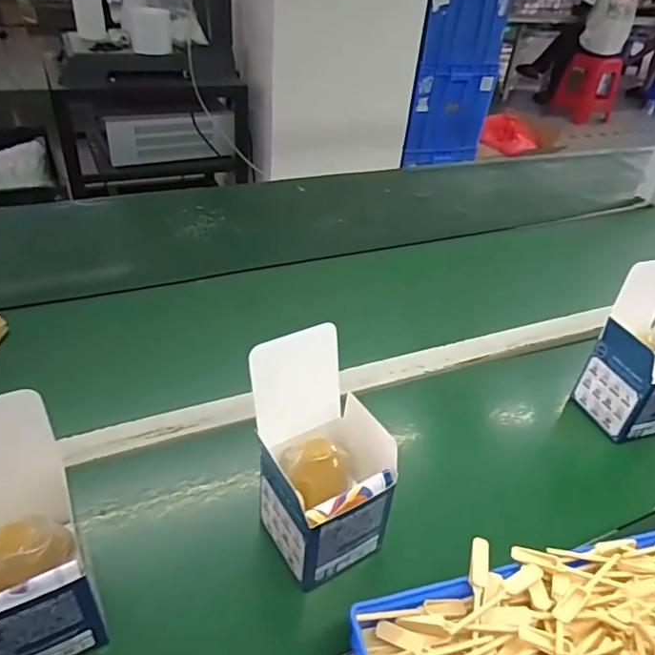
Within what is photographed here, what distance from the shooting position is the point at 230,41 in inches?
84.79

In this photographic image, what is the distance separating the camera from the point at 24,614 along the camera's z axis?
0.33 m

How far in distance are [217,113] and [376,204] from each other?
136.4 centimetres

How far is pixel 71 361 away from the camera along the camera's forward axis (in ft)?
2.23

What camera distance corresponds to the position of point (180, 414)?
0.59 metres

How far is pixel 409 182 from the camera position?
113.4 centimetres

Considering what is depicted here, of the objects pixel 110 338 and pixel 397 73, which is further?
pixel 397 73

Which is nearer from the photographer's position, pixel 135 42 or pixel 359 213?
pixel 359 213

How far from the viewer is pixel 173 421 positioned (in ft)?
1.90

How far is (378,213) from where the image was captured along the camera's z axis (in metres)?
1.04

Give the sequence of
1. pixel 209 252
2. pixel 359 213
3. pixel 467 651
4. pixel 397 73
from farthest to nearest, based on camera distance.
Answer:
pixel 397 73
pixel 359 213
pixel 209 252
pixel 467 651

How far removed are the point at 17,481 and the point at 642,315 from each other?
620 mm

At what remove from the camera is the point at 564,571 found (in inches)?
16.29

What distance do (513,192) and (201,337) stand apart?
743mm

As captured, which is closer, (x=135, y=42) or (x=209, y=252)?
(x=209, y=252)

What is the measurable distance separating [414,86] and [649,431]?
209.3 centimetres

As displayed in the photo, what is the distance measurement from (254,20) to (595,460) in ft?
6.80

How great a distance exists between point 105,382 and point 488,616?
0.54 meters

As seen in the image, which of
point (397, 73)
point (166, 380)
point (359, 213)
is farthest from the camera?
point (397, 73)

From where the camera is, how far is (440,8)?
86.26 inches

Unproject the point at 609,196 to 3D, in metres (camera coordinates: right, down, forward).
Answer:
(0.604, -0.279, 1.162)

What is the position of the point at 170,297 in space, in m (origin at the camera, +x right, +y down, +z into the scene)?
(-0.227, -0.042, 0.777)

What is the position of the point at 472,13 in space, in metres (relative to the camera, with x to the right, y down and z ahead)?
(0.584, -1.263, 2.205)
